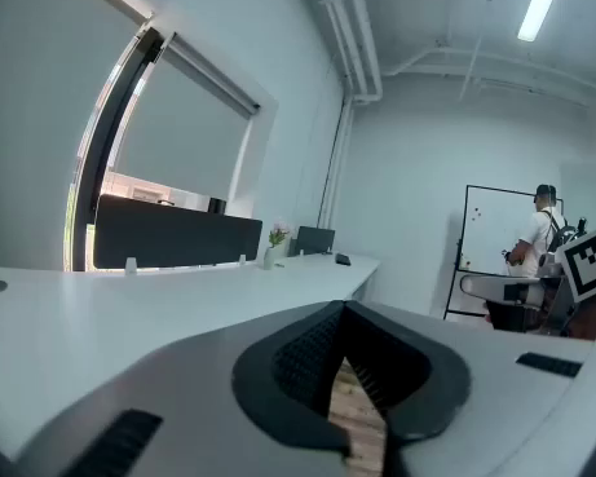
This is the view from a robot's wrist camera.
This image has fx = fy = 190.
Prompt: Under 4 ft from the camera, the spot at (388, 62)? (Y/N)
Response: N

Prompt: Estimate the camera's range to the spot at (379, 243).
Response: about 7.0 ft

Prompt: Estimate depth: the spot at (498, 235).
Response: about 4.2 ft

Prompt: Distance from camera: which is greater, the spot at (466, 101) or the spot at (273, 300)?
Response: the spot at (466, 101)

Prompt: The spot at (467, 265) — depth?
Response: about 4.7 ft

